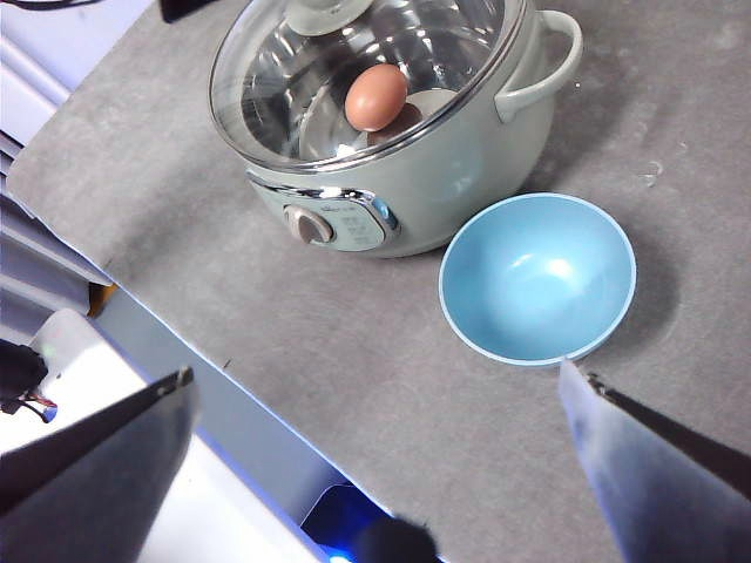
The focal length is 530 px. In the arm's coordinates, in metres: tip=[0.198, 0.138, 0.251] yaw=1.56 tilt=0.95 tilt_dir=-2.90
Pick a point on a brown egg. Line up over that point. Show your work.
Brown egg: pixel (376, 95)
Going straight down, the gripper lands at: (509, 512)
Error right in the image ≈ -0.058 m
Error up in the image ≈ 0.295 m
Image right, in the arm's axes = (cos(yaw), sin(yaw)) = (cos(1.56), sin(1.56)) = (0.011, 1.000)
Image up, in the arm's axes = (-sin(yaw), cos(yaw)) = (-1.000, 0.011)
Move = error right × image right + error up × image up = -0.058 × (0.011, 1.000) + 0.295 × (-1.000, 0.011) = (-0.296, -0.055) m
Goal = tip + move = (0.198, 0.138) + (-0.296, -0.055) = (-0.098, 0.083) m
Length of the move = √((-0.296)² + (-0.055)²) = 0.301 m
Lined up before the move (within 0.02 m)? 0.301 ≥ 0.02, so no
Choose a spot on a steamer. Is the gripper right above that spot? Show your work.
Steamer: pixel (410, 188)
Going straight down, the gripper lands at: (509, 512)
Error right in the image ≈ -0.029 m
Error up in the image ≈ 0.183 m
Image right, in the arm's axes = (cos(yaw), sin(yaw)) = (cos(1.56), sin(1.56)) = (0.011, 1.000)
Image up, in the arm's axes = (-sin(yaw), cos(yaw)) = (-1.000, 0.011)
Move = error right × image right + error up × image up = -0.029 × (0.011, 1.000) + 0.183 × (-1.000, 0.011) = (-0.183, -0.027) m
Goal = tip + move = (0.198, 0.138) + (-0.183, -0.027) = (0.015, 0.111) m
Length of the move = √((-0.183)² + (-0.027)²) = 0.185 m
Lined up (within 0.02 m)? 0.185 ≥ 0.02, so no
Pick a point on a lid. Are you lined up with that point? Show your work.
Lid: pixel (283, 93)
Going straight down, the gripper lands at: (509, 512)
Error right in the image ≈ -0.142 m
Error up in the image ≈ 0.325 m
Image right, in the arm's axes = (cos(yaw), sin(yaw)) = (cos(1.56), sin(1.56)) = (0.011, 1.000)
Image up, in the arm's axes = (-sin(yaw), cos(yaw)) = (-1.000, 0.011)
Move = error right × image right + error up × image up = -0.142 × (0.011, 1.000) + 0.325 × (-1.000, 0.011) = (-0.327, -0.138) m
Goal = tip + move = (0.198, 0.138) + (-0.327, -0.138) = (-0.129, 0.000) m
Length of the move = √((-0.327)² + (-0.138)²) = 0.355 m
Lined up (within 0.02 m)? 0.355 ≥ 0.02, so no
